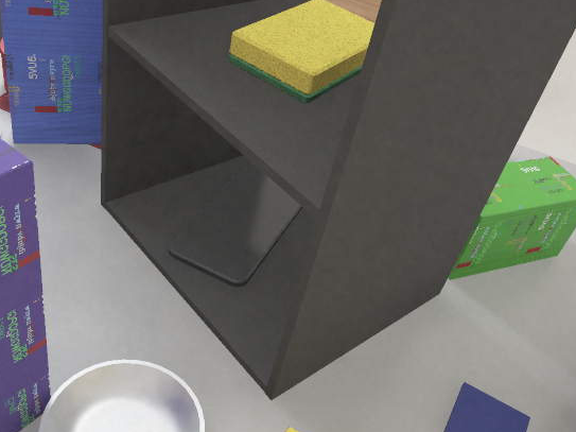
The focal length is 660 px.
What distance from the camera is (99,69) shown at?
0.61m

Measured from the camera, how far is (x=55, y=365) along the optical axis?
0.47 m

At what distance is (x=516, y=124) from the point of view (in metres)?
0.47

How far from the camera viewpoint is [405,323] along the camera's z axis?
56.4 cm

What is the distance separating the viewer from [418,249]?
1.611 feet

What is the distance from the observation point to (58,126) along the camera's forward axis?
0.64m

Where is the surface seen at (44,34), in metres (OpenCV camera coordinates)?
(-0.217, -0.161, 0.575)

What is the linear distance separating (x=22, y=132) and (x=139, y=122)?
15.1cm

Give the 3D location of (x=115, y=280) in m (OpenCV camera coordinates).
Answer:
(-0.143, 0.053, 0.535)

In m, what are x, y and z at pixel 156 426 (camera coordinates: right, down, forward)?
(-0.089, 0.143, 0.441)

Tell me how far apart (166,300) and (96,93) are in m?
0.23

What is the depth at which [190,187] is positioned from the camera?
63.2 centimetres

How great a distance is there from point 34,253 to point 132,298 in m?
0.19

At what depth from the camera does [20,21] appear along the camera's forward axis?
56.2 cm

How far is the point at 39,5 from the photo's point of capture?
55.7 centimetres
